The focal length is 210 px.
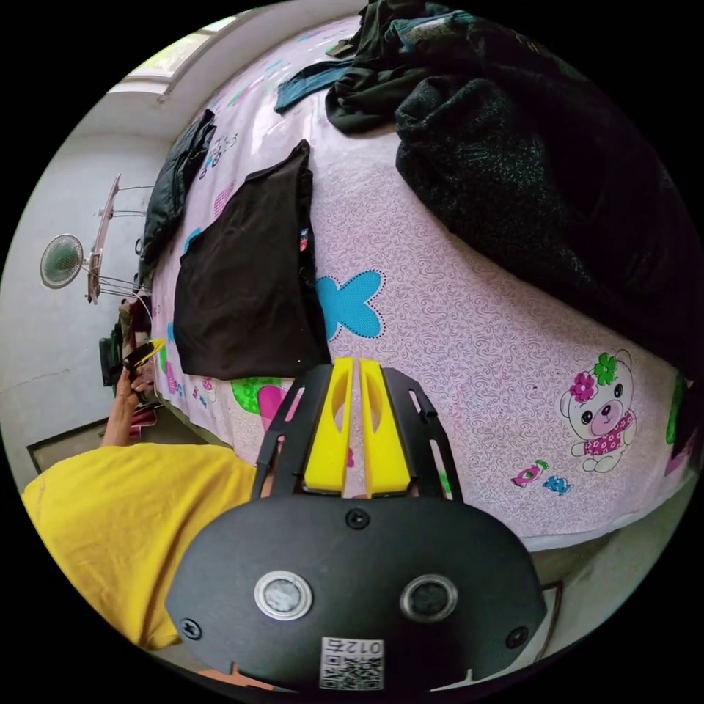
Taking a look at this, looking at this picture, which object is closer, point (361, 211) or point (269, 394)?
point (361, 211)

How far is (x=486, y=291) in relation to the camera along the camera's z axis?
200 millimetres

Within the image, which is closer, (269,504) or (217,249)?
(269,504)

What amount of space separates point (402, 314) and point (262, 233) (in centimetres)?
28.5

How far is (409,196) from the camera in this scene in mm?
216

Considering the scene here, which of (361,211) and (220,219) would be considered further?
(220,219)

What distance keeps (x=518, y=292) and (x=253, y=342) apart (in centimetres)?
42.1

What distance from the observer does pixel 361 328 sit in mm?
277

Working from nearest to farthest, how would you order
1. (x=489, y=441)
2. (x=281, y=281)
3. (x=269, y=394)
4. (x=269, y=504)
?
(x=269, y=504), (x=489, y=441), (x=281, y=281), (x=269, y=394)

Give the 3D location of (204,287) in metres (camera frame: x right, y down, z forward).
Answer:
(-0.383, -0.185, 0.443)

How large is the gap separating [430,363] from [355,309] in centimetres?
12.2

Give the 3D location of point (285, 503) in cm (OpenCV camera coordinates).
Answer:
(-1.8, 4.0, 4.7)

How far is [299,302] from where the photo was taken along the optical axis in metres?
0.277

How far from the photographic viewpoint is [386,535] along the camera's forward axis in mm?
40

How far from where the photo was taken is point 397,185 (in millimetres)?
219

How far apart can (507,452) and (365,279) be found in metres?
0.297

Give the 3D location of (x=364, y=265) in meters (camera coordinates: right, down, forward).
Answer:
(0.019, -0.126, 0.262)

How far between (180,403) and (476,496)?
1075 mm

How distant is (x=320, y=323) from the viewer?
290 millimetres

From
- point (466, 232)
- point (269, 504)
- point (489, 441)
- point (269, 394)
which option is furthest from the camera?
point (269, 394)

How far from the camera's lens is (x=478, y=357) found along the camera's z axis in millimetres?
214

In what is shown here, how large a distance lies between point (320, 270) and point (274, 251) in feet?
0.289

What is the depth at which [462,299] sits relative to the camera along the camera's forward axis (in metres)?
0.215
